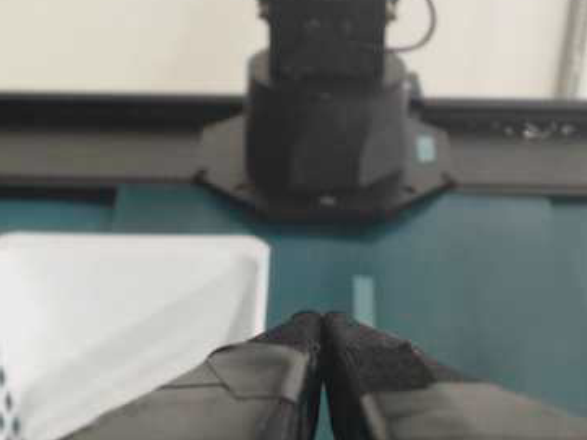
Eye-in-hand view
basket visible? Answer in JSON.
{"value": true}
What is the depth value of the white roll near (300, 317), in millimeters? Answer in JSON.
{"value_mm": null}
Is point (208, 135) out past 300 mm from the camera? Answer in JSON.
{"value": true}
